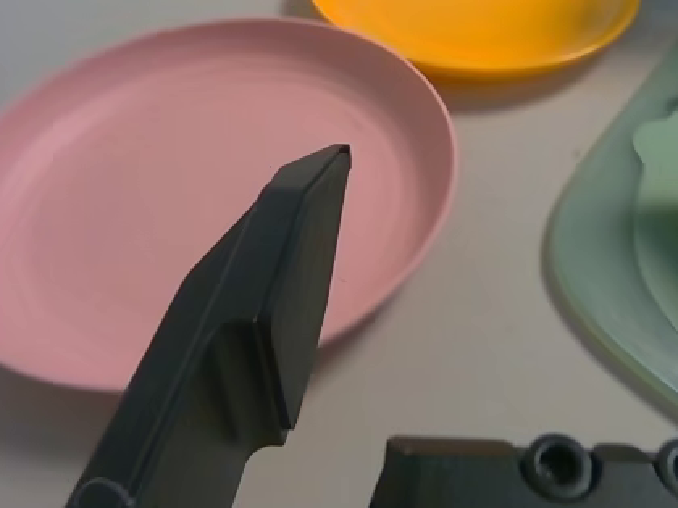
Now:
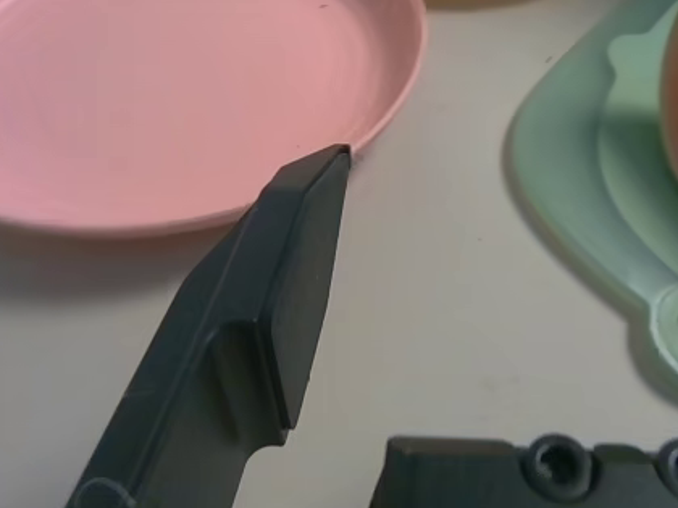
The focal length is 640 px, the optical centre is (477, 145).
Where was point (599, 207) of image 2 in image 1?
[644, 309]
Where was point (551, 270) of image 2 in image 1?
[603, 381]
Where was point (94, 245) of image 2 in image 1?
hidden
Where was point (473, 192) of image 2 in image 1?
[518, 304]
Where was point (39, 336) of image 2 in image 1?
hidden
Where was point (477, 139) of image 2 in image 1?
[515, 246]
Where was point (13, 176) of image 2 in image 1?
[74, 326]
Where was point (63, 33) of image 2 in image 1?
[111, 172]
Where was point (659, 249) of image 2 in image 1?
out of view
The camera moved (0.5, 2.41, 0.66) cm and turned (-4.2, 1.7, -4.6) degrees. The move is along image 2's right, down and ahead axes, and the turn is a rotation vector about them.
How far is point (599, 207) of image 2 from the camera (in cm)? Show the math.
In image 1: (644, 309)
Lens distortion: small
Without the rotation = (644, 309) rotated by (4.2, -1.7, 4.6) degrees = (610, 271)
Disparity in y = 271 - 207 = 64 px
Pixels from centre = 271 - 145 = 126 px
Depth = (focal length × move down - pixels from centre × move ahead) / disparity = (640 × 2.41 - 126 × 0.66) / 64 = (1542.4 - 83.16) / 64 = 1459.24 / 64 = 22.8 cm
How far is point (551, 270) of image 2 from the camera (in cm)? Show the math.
In image 1: (603, 381)
Lens distortion: small
Without the rotation = (603, 381) rotated by (4.2, -1.7, 4.6) degrees = (564, 336)
Disparity in y = 336 - 270 = 66 px
Pixels from centre = 336 - 145 = 191 px
Depth = (focal length × move down - pixels from centre × move ahead) / disparity = (640 × 2.41 - 191 × 0.66) / 66 = (1542.4 - 126.06) / 66 = 1416.34 / 66 = 21.5 cm
